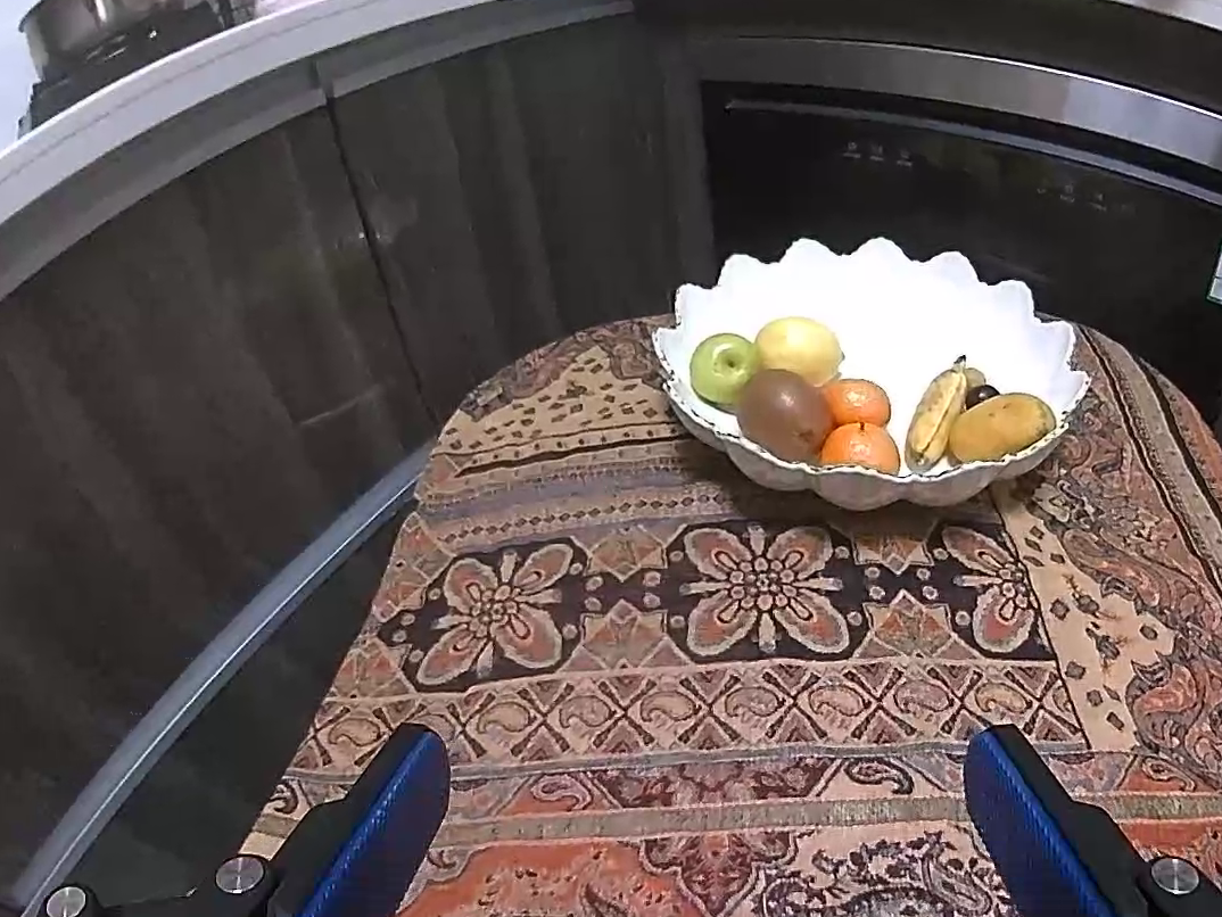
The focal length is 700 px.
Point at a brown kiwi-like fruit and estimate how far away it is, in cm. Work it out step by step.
Pixel: (784, 413)
Endpoints: (739, 393), (826, 433)
Apparent size = sqrt((826 - 739)^2 + (433 - 393)^2) = 96 px
Real size: about 5.7 cm
Depth = focal length * real size / apparent size = 700 * 5.7 / 96 = 41.6 cm
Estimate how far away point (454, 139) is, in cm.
47.1
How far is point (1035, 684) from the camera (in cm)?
31.9
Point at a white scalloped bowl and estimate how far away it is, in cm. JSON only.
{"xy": [943, 303], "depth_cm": 49.9}
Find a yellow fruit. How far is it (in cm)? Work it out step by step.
Pixel: (798, 350)
Endpoints: (758, 333), (840, 362)
Apparent size = sqrt((840 - 758)^2 + (362 - 333)^2) = 87 px
Real size: about 6.0 cm
Depth = focal length * real size / apparent size = 700 * 6.0 / 87 = 48.3 cm
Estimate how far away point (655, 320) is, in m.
0.590
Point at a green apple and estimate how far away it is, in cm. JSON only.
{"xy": [724, 368], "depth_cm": 44.1}
